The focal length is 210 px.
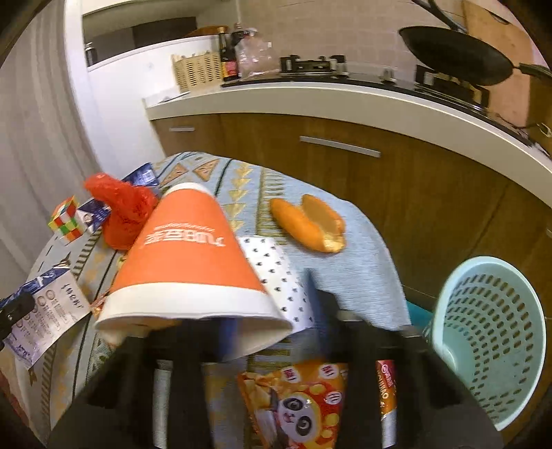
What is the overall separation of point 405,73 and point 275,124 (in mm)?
618

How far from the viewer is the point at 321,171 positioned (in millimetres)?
386

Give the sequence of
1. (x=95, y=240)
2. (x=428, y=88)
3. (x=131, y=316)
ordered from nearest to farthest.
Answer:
(x=131, y=316) < (x=95, y=240) < (x=428, y=88)

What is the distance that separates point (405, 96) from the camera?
9.23 inches

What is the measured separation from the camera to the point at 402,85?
302 mm

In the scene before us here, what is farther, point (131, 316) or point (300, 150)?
point (300, 150)

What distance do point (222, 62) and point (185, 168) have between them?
659mm

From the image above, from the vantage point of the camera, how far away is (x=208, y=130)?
0.493 metres

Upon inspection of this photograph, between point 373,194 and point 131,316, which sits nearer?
point 131,316

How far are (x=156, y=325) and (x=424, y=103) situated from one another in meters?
0.360

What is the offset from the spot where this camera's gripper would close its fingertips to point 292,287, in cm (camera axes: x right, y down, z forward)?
(1.1, 0.8, 2.0)

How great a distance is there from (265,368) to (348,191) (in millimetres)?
333

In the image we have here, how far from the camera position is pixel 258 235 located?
0.217 meters

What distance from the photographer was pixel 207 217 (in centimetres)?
12.4

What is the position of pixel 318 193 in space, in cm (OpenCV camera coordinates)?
(5.5, -4.1, 27.0)

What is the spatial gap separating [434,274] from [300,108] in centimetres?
42.5

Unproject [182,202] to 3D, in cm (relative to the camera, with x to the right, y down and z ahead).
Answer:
(-6.1, -1.5, 13.0)

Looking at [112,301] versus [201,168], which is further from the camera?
[201,168]

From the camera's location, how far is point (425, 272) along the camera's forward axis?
14.49 inches

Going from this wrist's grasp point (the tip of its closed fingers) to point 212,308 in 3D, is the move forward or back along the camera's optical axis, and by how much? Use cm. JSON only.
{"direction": "back", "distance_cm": 5.5}

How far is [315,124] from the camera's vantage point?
1.065ft

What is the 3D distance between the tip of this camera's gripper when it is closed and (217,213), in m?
0.061

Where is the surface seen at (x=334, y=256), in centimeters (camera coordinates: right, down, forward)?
(5.5, 2.9, 19.0)

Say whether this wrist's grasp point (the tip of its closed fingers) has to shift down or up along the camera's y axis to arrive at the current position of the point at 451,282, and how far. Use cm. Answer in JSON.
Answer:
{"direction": "down", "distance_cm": 3.7}

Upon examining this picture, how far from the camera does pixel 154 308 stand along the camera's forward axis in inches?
2.55

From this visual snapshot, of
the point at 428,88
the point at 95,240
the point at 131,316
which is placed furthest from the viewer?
the point at 428,88

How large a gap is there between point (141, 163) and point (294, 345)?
79.9 cm
